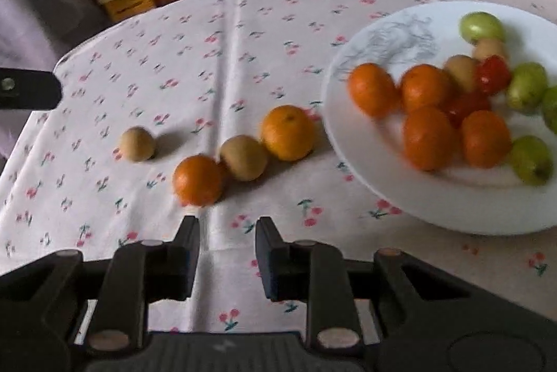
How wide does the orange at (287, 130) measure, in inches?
1.3 inches

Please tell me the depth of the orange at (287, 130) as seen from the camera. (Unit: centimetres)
22.3 centimetres

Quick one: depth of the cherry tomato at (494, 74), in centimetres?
18.1 centimetres

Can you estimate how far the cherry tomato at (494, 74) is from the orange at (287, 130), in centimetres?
12.8 centimetres

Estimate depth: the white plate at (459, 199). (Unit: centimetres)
16.5 centimetres

